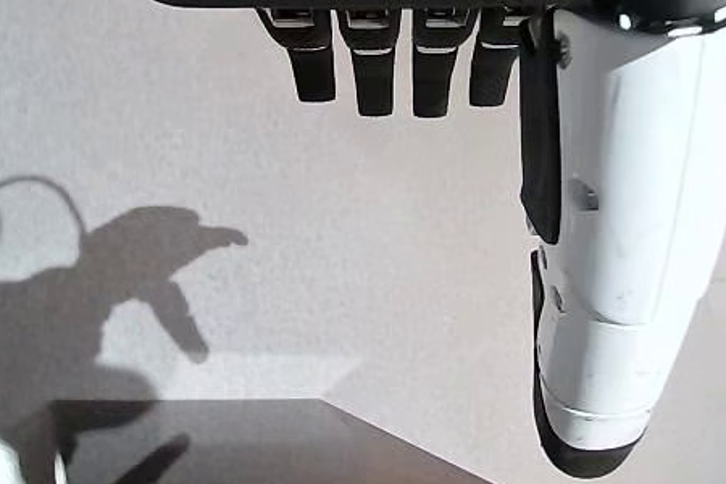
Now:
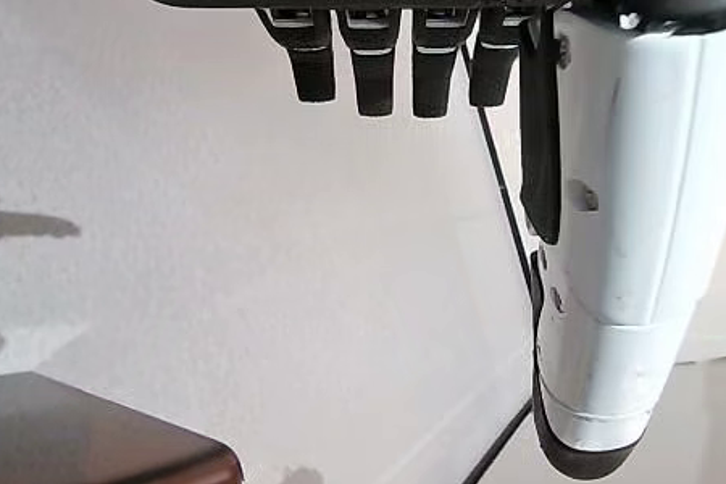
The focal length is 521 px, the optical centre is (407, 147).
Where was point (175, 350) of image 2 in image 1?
[436, 388]
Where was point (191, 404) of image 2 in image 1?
[452, 446]
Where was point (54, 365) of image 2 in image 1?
[337, 394]
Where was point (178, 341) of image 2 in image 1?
[439, 379]
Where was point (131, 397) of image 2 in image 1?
[402, 430]
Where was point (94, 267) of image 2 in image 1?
[370, 298]
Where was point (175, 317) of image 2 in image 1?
[435, 354]
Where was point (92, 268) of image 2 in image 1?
[369, 300]
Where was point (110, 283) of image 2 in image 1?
[382, 315]
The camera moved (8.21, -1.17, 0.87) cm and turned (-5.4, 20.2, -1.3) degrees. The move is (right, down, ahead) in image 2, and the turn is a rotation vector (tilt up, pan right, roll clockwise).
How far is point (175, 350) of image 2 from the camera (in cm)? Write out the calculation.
In image 1: (436, 388)
Lens distortion: small
With the camera's turn undone = (436, 388) rotated by (5.4, -20.2, 1.3) degrees = (245, 338)
Parallax in x = 245 - 175 = 70 px
Pixels from centre = 245 - 407 = -162 px
Depth = (focal length * move right - pixels from centre * move ahead) / parallax = (521 * 8.21 - (-162) * 0.87) / 70 = (4277.41 - (-140.94)) / 70 = 4418.35 / 70 = 63.1 cm
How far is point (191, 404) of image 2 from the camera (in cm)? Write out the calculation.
In image 1: (452, 446)
Lens distortion: small
With the camera's turn undone = (452, 446) rotated by (5.4, -20.2, 1.3) degrees = (261, 391)
Parallax in x = 261 - 191 = 70 px
Pixels from centre = 261 - 407 = -146 px
Depth = (focal length * move right - pixels from centre * move ahead) / parallax = (521 * 8.21 - (-146) * 0.87) / 70 = (4277.41 - (-127.02)) / 70 = 4404.43 / 70 = 62.9 cm
